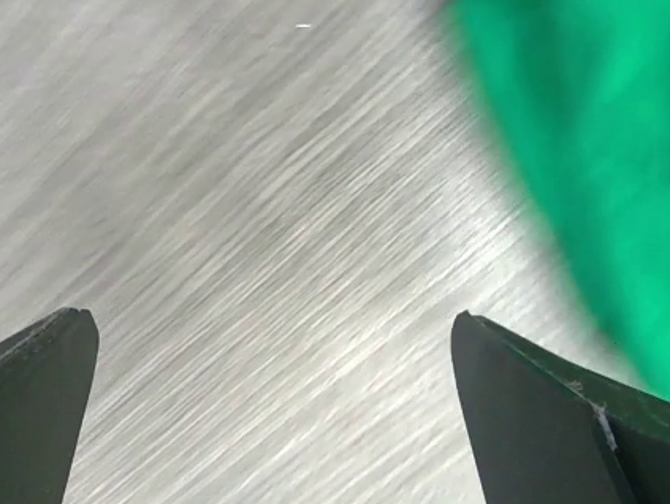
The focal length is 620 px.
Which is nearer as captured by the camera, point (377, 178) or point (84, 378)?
point (84, 378)

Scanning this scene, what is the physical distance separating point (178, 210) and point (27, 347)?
13.7 cm

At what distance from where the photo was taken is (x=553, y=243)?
0.787 ft

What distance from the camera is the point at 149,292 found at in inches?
9.88

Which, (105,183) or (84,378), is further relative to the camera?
(105,183)

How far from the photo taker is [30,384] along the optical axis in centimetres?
10.6

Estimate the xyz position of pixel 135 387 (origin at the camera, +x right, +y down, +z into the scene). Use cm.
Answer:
(-8.6, 5.8, 26.1)

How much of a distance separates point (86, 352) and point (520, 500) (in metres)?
0.095

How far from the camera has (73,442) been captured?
0.131 m

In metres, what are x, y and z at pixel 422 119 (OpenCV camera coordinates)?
(0.032, -0.049, 0.231)

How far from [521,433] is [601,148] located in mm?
150

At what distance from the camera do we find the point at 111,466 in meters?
0.271

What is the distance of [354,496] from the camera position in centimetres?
26.9

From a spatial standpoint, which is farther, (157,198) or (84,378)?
(157,198)

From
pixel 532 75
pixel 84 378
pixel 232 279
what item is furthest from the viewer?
pixel 232 279

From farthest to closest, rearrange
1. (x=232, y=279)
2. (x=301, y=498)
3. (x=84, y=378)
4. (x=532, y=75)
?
(x=301, y=498) → (x=232, y=279) → (x=532, y=75) → (x=84, y=378)

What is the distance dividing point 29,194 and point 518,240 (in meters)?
0.194

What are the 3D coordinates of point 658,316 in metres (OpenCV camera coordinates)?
(0.121, 0.024, 0.243)

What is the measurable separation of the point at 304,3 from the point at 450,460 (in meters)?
0.190

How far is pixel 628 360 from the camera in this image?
0.816ft

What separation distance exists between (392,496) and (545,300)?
0.345 feet

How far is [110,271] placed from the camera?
0.819 ft

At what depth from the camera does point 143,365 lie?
0.259 meters
